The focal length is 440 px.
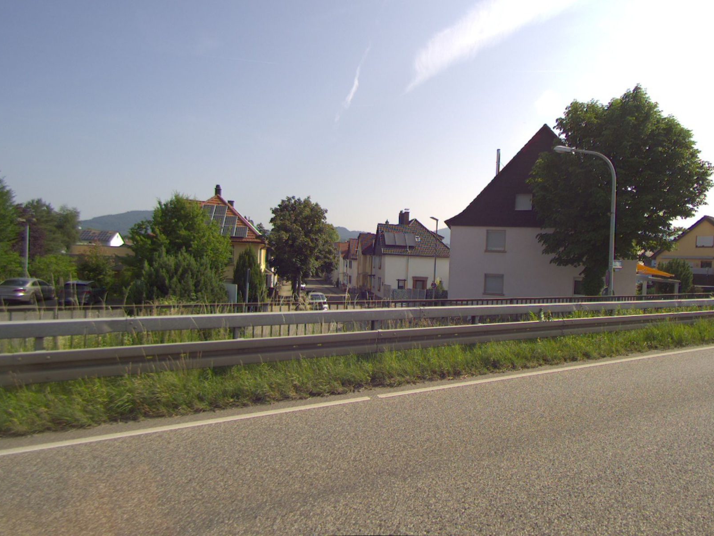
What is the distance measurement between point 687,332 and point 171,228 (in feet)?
95.4

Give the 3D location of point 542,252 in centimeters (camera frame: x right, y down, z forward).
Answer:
(1262, -100, 2939)

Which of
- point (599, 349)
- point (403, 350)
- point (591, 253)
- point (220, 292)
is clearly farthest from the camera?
point (591, 253)

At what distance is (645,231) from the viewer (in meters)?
22.3

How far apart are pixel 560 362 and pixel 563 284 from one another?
24197 mm

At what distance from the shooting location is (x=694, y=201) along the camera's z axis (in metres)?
21.8

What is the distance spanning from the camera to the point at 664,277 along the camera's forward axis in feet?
99.2

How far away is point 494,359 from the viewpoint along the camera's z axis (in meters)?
6.80

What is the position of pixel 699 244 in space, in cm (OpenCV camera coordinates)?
(3612, -238, 4480)

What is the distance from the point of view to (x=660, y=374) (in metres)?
6.40

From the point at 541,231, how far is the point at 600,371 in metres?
21.9

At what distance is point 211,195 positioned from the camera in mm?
39764

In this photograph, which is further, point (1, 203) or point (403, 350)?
point (1, 203)

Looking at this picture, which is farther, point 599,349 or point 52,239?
point 52,239

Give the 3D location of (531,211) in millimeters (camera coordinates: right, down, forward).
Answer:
(11890, -3679, 29492)

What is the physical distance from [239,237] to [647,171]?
28.5 metres

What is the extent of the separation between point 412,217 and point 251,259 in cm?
3018

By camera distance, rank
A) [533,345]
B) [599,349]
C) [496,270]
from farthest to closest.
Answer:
1. [496,270]
2. [599,349]
3. [533,345]

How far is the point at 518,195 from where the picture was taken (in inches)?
1179

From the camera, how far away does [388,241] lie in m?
53.3

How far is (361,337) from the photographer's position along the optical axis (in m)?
6.16

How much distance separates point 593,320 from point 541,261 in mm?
22229

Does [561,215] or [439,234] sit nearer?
[561,215]
